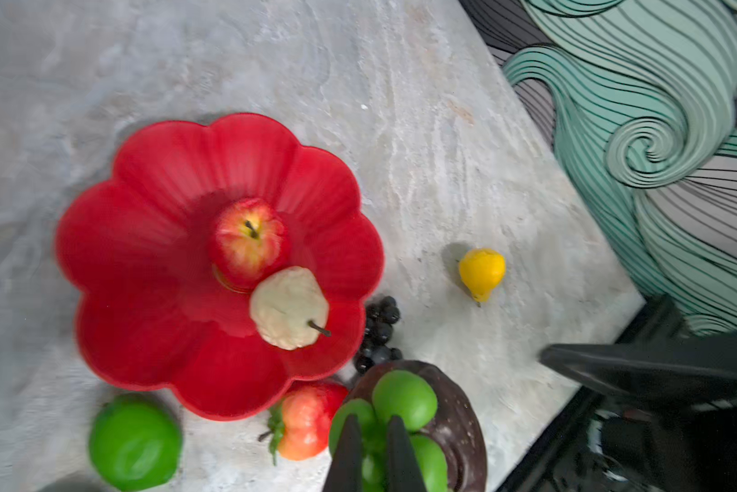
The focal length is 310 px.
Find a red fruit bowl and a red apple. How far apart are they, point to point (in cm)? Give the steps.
Red fruit bowl: at (128, 256), depth ≈ 25.9 cm
Red apple: at (248, 243), depth ≈ 24.8 cm
Difference across the image ≈ 10.7 cm
Depth difference = 25.9 - 24.8 = 1.1 cm
Total distance = sqrt(difference across the image^2 + depth difference^2) = sqrt(10.7^2 + 1.1^2) = 10.8 cm
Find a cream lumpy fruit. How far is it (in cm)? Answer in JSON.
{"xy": [288, 309], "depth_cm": 23.7}
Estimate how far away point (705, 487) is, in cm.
13.7
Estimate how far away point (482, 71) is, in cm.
54.0
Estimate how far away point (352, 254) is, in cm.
32.0
